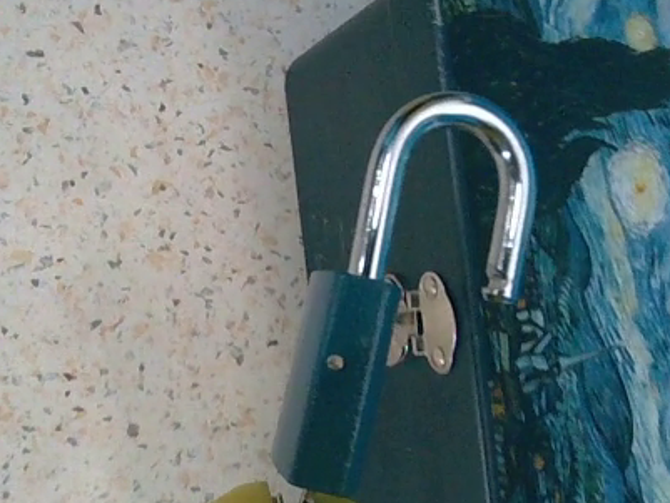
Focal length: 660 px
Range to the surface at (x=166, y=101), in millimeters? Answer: 187 mm
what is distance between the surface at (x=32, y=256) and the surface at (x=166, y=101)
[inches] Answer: 2.3 in
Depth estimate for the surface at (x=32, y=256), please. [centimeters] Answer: 16.4 cm
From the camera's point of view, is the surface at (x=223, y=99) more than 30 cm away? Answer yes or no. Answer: no
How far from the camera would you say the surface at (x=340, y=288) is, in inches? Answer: 3.1 in
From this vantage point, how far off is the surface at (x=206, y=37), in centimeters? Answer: 19.6 cm
